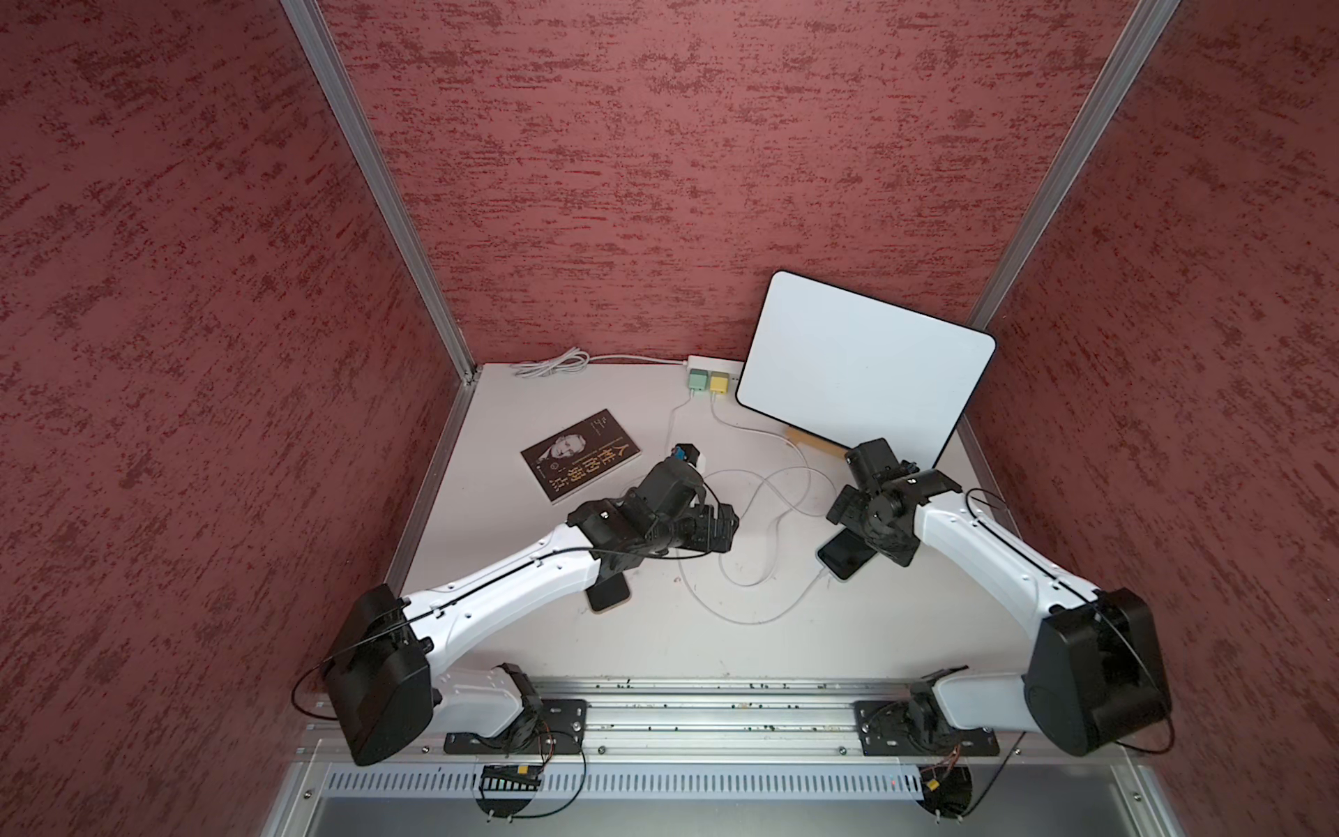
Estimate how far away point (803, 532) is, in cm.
96.0
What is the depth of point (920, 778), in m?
0.734
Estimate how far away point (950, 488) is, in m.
0.606
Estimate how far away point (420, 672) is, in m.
0.394
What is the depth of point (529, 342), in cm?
121.6
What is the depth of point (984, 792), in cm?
70.2
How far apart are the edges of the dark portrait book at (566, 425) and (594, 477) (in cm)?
14.5
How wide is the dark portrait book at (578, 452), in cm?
20.3
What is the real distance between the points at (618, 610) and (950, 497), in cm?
55.7
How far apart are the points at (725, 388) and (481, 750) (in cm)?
79.8
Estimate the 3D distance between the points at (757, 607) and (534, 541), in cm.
50.1
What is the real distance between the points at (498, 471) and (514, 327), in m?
0.352
